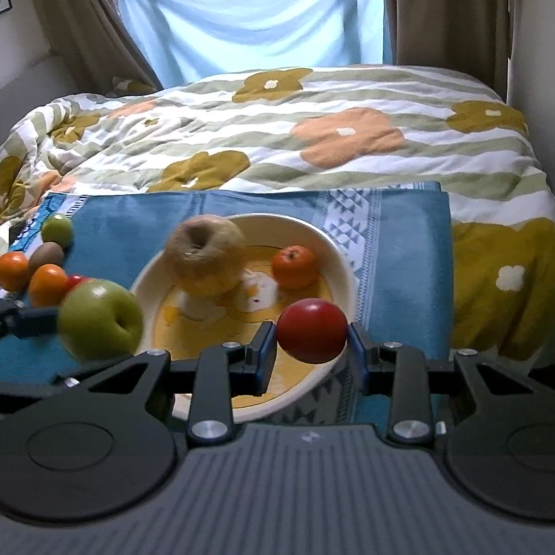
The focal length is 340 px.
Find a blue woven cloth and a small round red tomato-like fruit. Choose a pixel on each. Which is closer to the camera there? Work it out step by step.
Blue woven cloth: pixel (392, 234), depth: about 33.2 cm
Small round red tomato-like fruit: pixel (310, 328), depth: about 13.3 cm
Depths: 13.3 < 33.2
Answer: small round red tomato-like fruit
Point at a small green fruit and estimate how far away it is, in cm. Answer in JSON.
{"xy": [57, 228], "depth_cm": 38.0}
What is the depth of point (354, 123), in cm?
86.9
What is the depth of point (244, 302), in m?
0.30
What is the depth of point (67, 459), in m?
0.04
